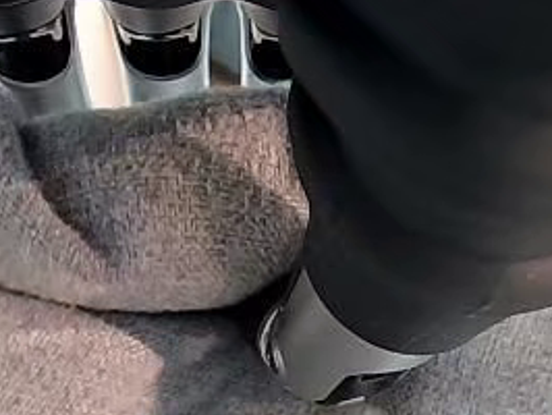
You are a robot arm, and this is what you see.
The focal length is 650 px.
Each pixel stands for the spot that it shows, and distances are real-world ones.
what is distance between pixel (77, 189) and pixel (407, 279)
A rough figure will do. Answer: 0.04 metres
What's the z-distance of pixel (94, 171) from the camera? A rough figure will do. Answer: 0.08 metres
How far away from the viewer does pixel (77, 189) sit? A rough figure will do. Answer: 0.08 metres
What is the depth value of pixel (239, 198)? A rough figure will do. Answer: 0.08 metres
